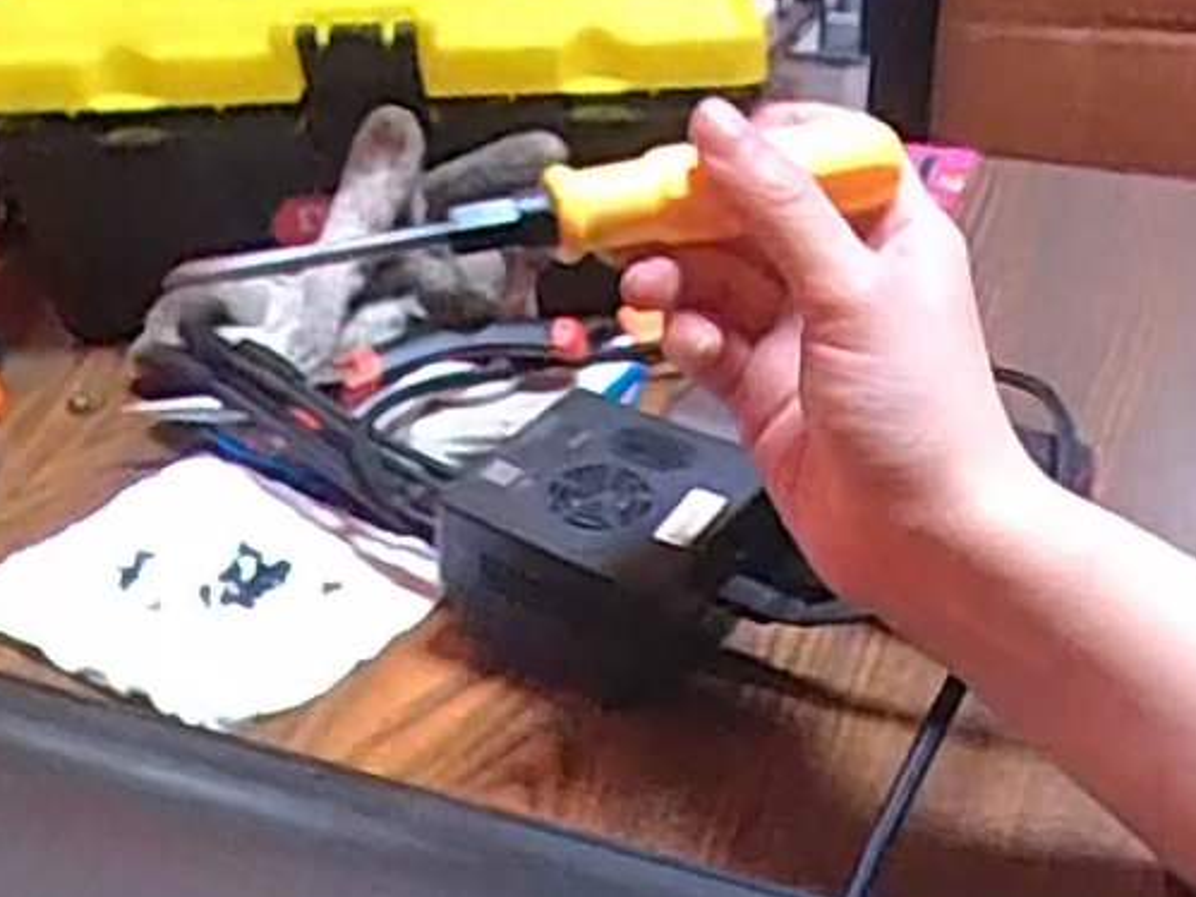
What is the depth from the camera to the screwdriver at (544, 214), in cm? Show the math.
Opposite edges: (169, 274), (909, 159)
True span parallel to the image plane ≈ 16.1 cm
Span in the image = √((909 - 169)² + (274 - 159)²) = 749 px
Focal length ≈ 1510 px
Distance from the camera = focal length × true span / span in the image = 1510 × 16.1 / 749 = 32.5 cm
